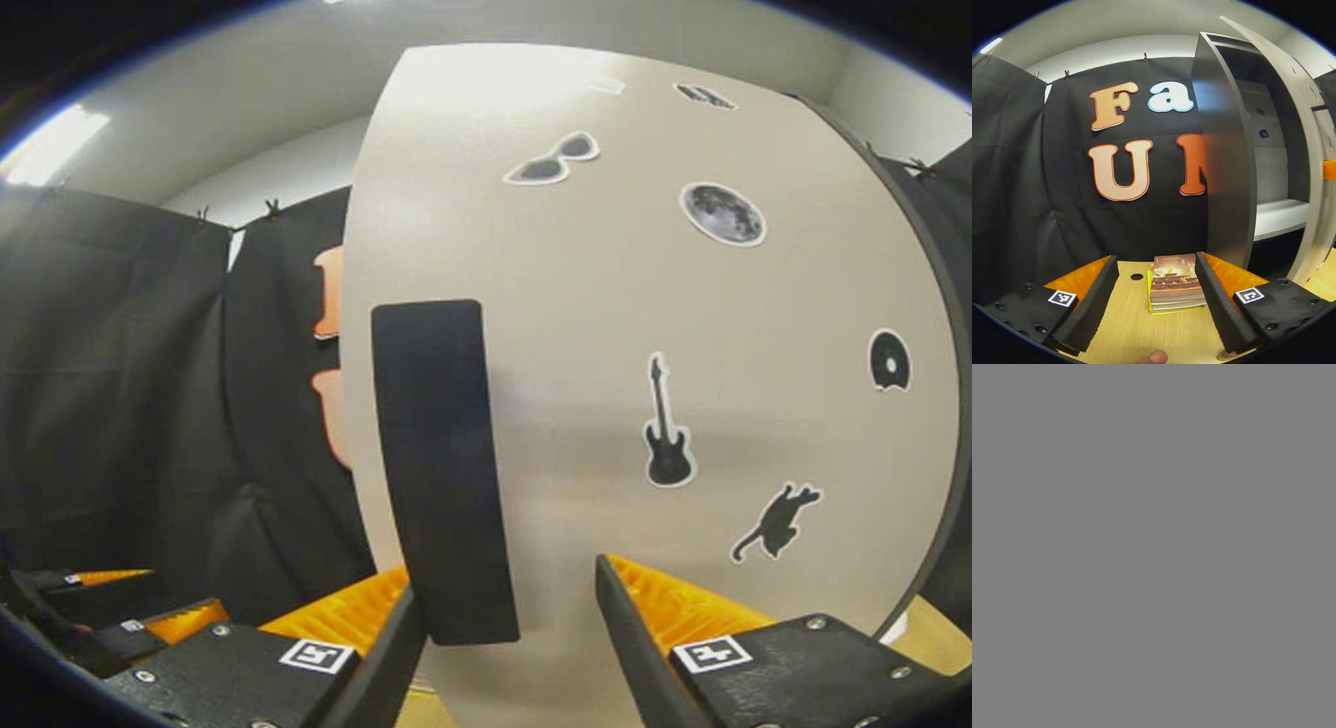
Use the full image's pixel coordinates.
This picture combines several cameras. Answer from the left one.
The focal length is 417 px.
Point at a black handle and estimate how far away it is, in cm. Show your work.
Position in the image: (442, 470)
Edges: (388, 481), (495, 468)
Size in the image = sqrt((495 - 388)^2 + (481 - 468)^2) = 108 px
True size ≈ 3.2 cm
Distance from the camera = focal length * true size / size in the image = 417 * 3.2 / 108 = 12.4 cm
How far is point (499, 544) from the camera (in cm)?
11.9
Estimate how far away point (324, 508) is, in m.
0.873
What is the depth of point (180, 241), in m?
0.811
